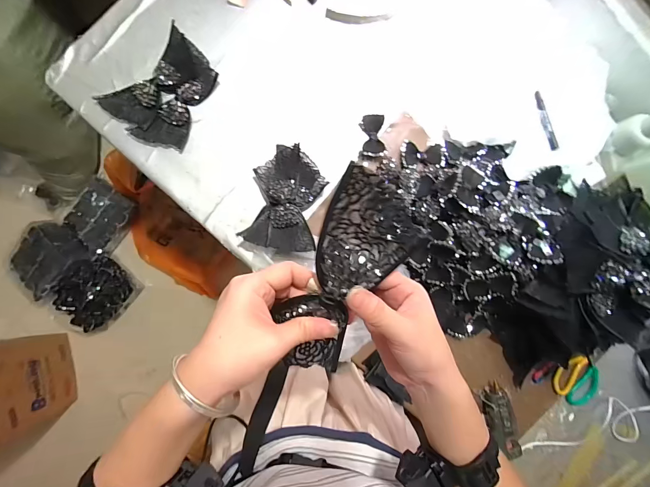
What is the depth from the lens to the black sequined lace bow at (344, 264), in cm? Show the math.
Edges: (393, 162), (286, 363)
Real size across the line of sight ≈ 19.0 cm
Size in the image = √((393 - 286)² + (363 - 162)²) = 228 px
Focal length ≈ 310 px
Depth = focal length · real size / size in the image = 310 · 19.0 / 228 = 25.8 cm
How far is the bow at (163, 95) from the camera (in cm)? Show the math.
Edges: (128, 133), (206, 58)
Real size across the line of sight ≈ 20.9 cm
Size in the image = √((206 - 128)² + (133 - 58)²) = 108 px
Depth = focal length · real size / size in the image = 310 · 20.9 / 108 = 60.0 cm
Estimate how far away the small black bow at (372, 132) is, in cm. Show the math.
Edges: (371, 114), (373, 157)
Real size across the line of sight ≈ 8.7 cm
Size in the image = √((373 - 371)² + (157 - 114)²) = 43 px
Depth = focal length · real size / size in the image = 310 · 8.7 / 43 = 62.7 cm
